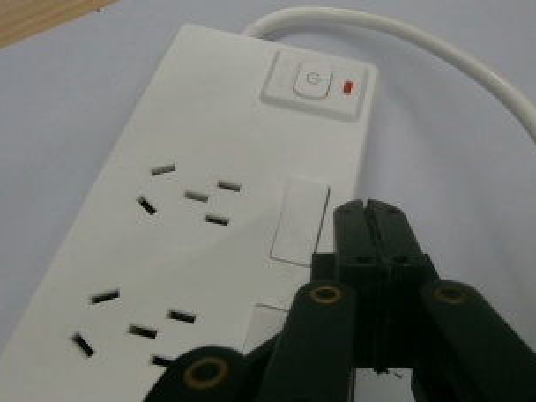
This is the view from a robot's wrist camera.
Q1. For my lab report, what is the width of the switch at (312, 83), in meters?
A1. 0.012 meters

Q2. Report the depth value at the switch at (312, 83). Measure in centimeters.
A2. 14.7 centimeters

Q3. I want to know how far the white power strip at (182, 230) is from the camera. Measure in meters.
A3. 0.120 meters

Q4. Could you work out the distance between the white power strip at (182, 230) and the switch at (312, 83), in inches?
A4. 2.9 inches

